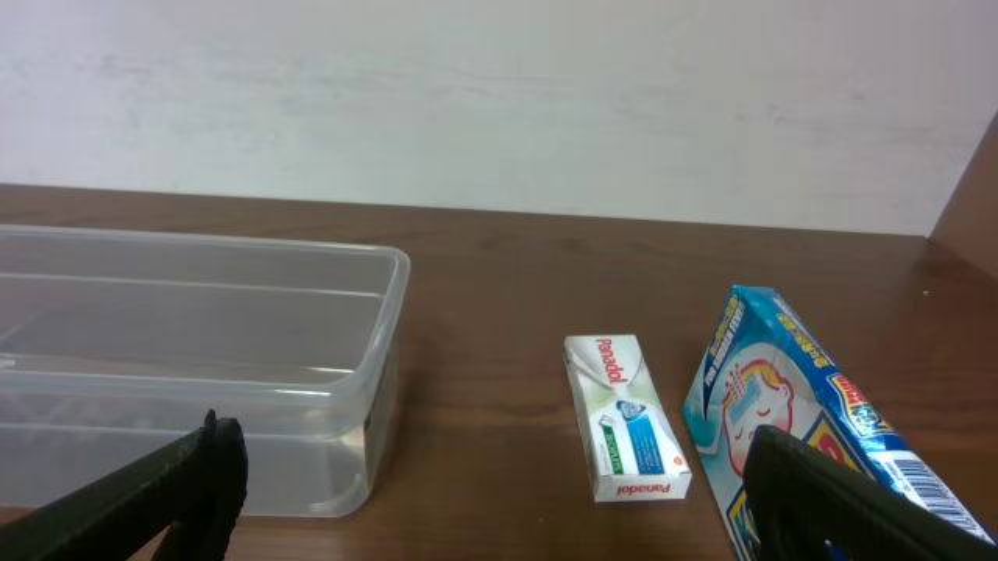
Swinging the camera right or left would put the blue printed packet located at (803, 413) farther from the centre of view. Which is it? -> left
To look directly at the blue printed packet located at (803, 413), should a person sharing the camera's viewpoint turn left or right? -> right
